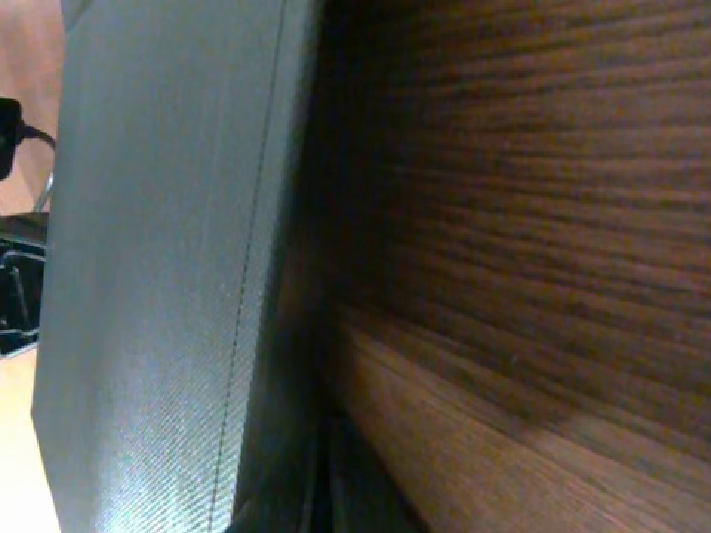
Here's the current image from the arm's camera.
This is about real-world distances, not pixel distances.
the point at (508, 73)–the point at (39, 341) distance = 24.6 cm.
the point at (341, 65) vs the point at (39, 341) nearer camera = The point at (341, 65).
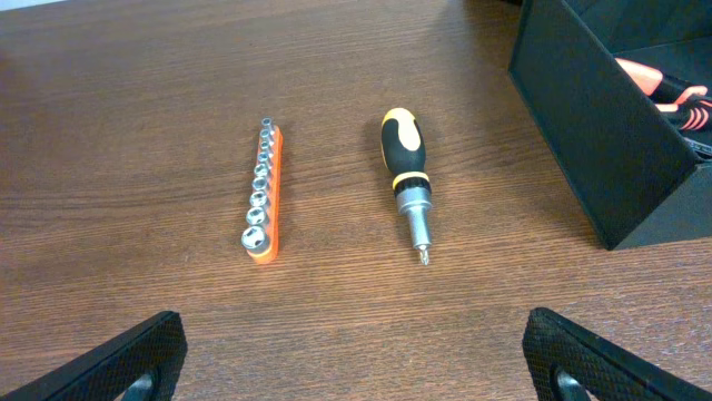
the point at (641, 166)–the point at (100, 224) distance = 35.6 cm.
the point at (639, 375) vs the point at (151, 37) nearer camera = The point at (639, 375).
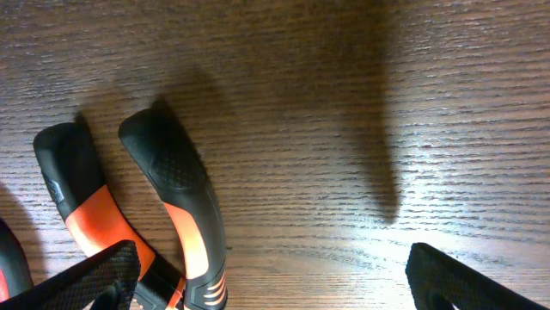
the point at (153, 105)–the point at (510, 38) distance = 10.6 cm.
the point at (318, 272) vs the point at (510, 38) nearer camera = The point at (510, 38).
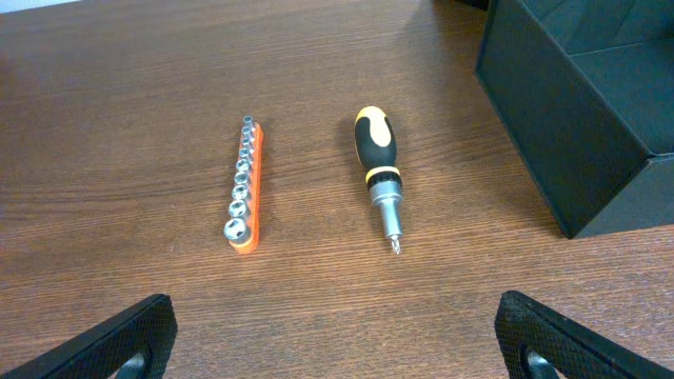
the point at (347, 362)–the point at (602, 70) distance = 32.4 cm.
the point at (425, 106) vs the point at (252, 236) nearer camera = The point at (252, 236).
